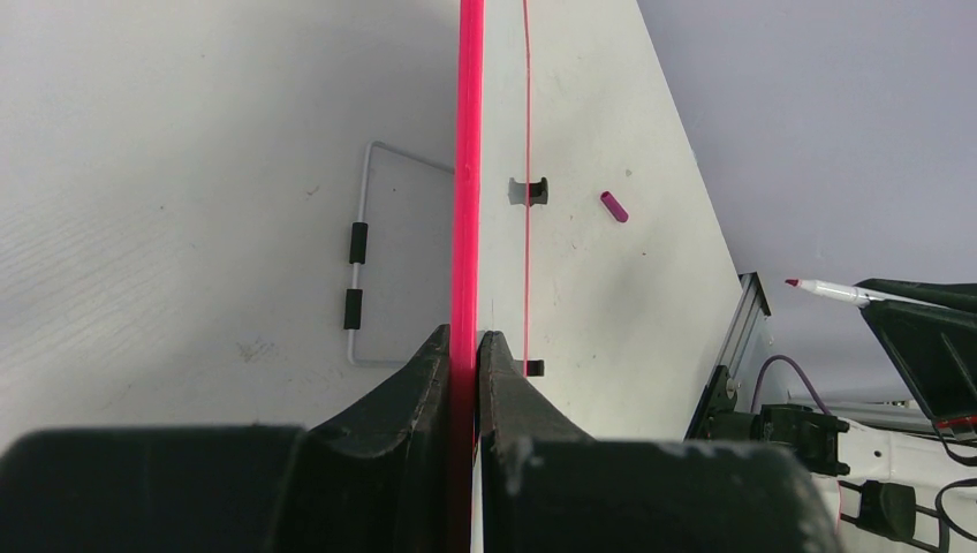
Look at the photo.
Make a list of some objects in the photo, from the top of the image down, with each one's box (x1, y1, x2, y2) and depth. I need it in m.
1. black plastic clip: [508, 177, 548, 206]; 0.441 m
2. magenta pen cap: [600, 191, 629, 224]; 0.545 m

